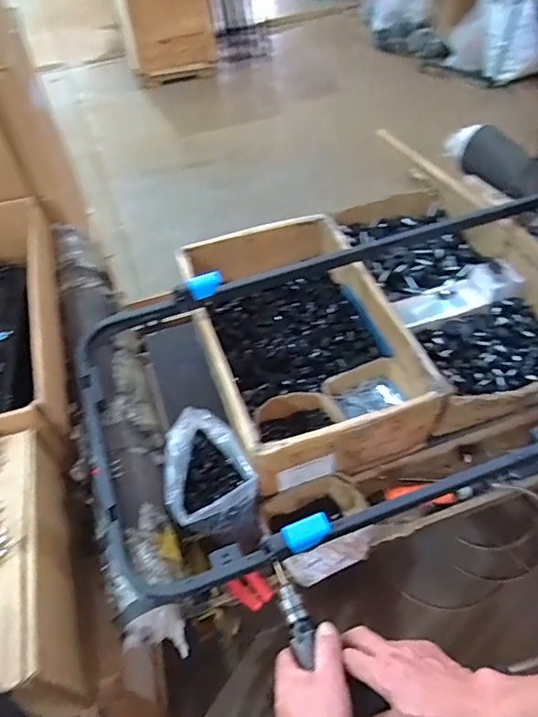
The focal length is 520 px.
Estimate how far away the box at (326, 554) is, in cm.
89.1
